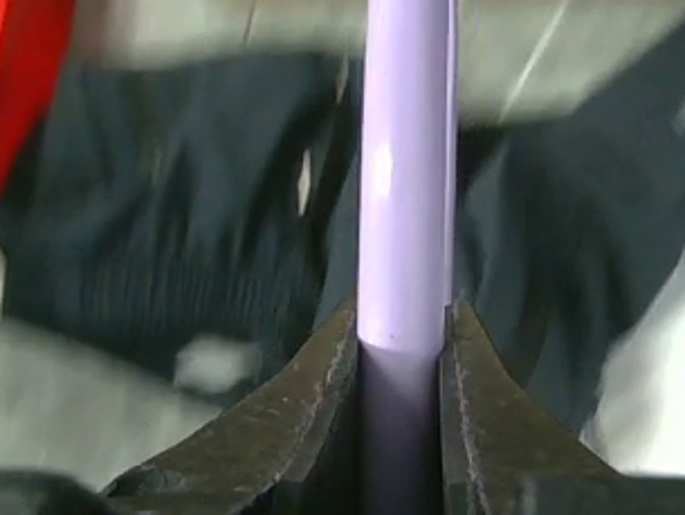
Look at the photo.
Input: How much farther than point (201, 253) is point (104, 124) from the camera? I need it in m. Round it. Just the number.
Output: 0.10
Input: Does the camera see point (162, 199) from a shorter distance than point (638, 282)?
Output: no
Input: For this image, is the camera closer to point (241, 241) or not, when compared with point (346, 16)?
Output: yes
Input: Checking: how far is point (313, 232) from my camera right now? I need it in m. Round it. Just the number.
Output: 0.47
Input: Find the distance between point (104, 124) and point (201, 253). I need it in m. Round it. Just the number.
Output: 0.15
